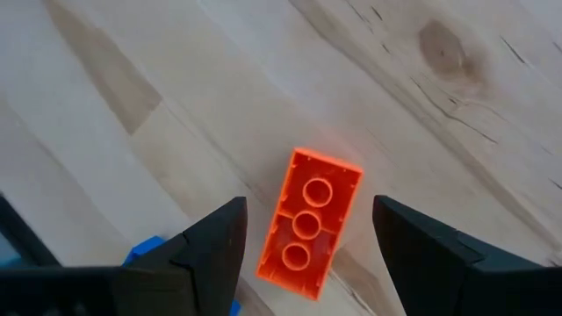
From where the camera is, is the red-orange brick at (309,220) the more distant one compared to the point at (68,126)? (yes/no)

no

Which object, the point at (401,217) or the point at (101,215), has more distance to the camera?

The point at (101,215) is farther.

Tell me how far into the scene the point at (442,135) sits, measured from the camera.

Depth: 131 millimeters.

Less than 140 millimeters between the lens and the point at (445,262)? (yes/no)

yes

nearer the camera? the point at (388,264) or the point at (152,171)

The point at (388,264) is nearer the lens.

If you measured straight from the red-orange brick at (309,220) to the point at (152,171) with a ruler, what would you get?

About 98 millimeters.

